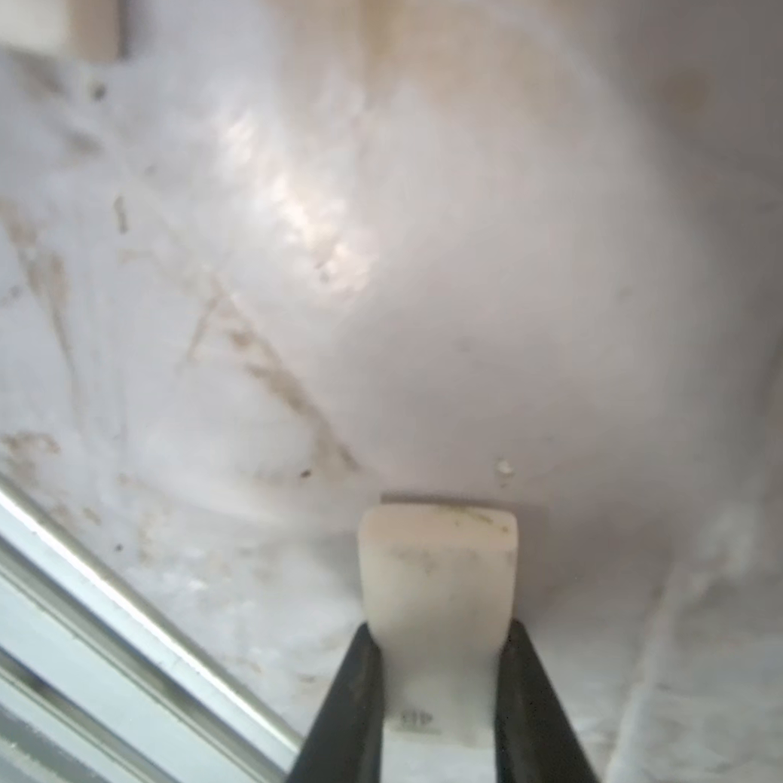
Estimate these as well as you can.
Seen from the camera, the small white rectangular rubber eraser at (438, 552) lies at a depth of 8 centimetres.
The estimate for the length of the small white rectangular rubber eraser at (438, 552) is 4 centimetres.
